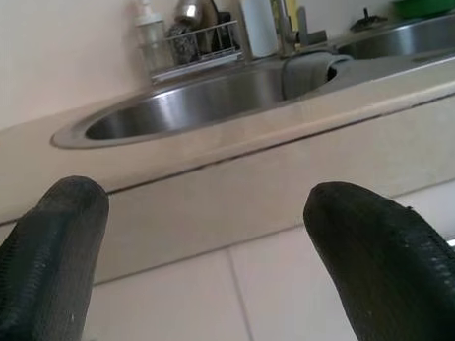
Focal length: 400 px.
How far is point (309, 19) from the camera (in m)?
0.857
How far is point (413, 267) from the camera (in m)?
0.063
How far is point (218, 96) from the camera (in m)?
0.768
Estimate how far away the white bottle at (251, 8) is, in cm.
74.7
